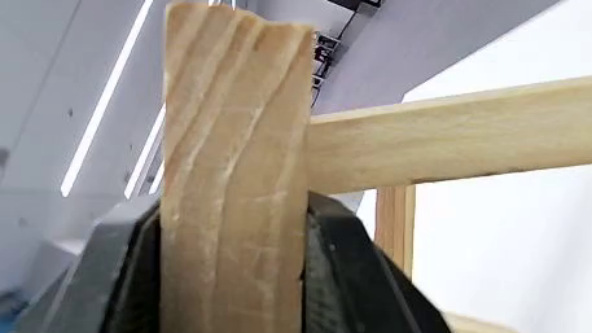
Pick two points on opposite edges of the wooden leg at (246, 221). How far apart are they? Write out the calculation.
True size ≈ 2.8 cm
Edge pixels: (160, 218), (303, 223)
Apparent size = sqrt((303 - 160)^2 + (223 - 218)^2) = 143 px
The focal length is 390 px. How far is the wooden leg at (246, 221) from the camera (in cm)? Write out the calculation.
Distance = focal length * true size / apparent size = 390 * 2.8 / 143 = 7.6 cm
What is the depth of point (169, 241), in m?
0.077
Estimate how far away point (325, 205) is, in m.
0.081
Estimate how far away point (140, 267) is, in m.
0.068
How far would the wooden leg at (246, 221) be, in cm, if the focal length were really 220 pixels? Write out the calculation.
Distance = focal length * true size / apparent size = 220 * 2.8 / 143 = 4.3 cm
